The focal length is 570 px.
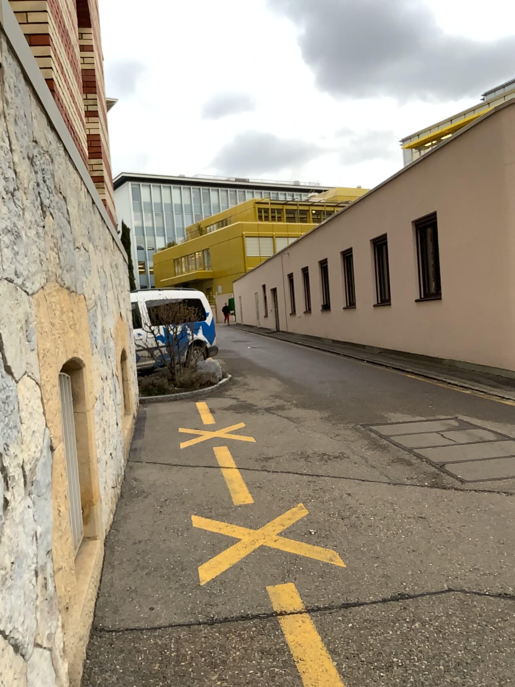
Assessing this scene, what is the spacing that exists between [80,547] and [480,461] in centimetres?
339

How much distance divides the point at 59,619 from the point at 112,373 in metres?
3.11

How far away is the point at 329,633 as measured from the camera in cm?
249

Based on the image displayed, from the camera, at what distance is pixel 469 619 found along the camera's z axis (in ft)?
8.38

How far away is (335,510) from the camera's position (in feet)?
12.9

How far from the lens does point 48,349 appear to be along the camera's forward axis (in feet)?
7.43

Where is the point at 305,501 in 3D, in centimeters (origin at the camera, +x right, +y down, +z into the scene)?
(36, 119, 413)

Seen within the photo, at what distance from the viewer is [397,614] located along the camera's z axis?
8.57ft

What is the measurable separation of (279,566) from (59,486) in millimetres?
1483

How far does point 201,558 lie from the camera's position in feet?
10.6

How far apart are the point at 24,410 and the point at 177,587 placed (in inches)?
65.2

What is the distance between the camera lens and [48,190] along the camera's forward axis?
245cm

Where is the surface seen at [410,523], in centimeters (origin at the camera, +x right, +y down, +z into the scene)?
(98, 119, 364)

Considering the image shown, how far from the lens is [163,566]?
10.4 ft

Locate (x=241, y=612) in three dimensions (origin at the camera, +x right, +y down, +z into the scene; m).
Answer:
(-0.07, 1.29, 2.68)

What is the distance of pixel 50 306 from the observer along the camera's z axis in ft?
7.90
